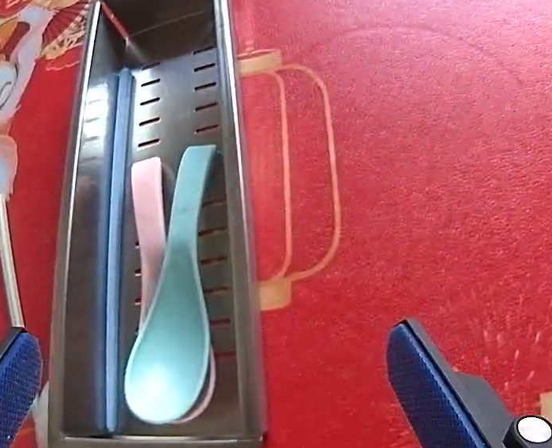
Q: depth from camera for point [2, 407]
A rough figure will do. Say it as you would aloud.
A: nine centimetres
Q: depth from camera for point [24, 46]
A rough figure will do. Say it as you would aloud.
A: thirty-six centimetres
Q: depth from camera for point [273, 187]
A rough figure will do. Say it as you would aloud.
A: twenty-five centimetres
